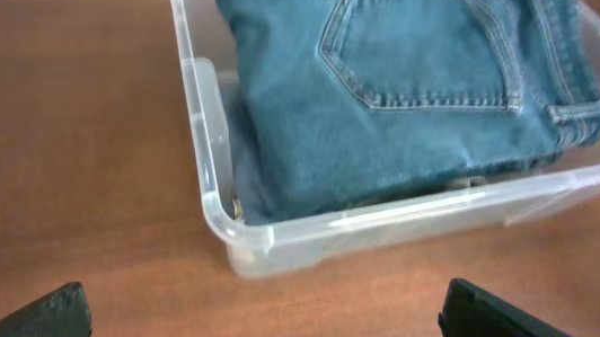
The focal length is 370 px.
Q1. Does the jeans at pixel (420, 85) appear on the right-hand side relative to the gripper? Return a boolean.
A1. true

Q2. Depth estimate for the jeans, please. Use metres. Roughly is fine.
A2. 0.29 m

